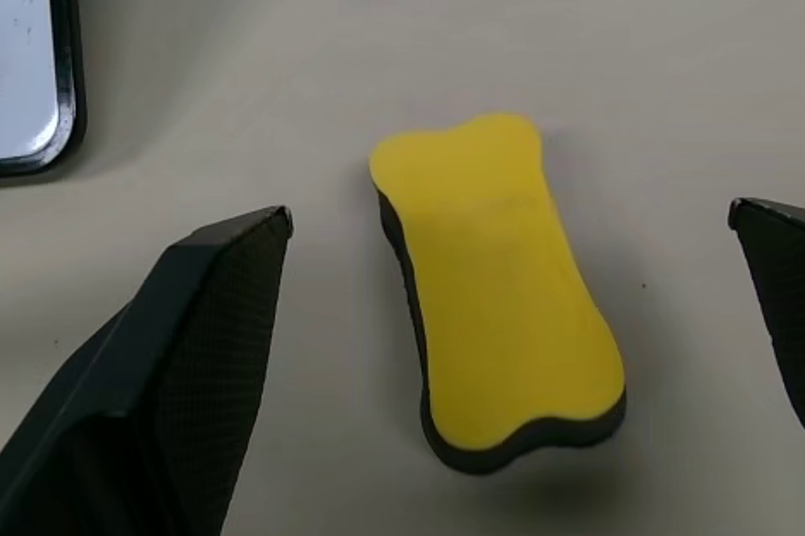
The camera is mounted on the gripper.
gripper aperture needed for the eraser? (Unit: inches) Tell me briefly.
=> The span of the eraser from edge to edge is 1.3in.
Find the depth of the eraser. (Unit: inches) Tell me briefly.
=> The eraser appears at a camera distance of 5.1in.
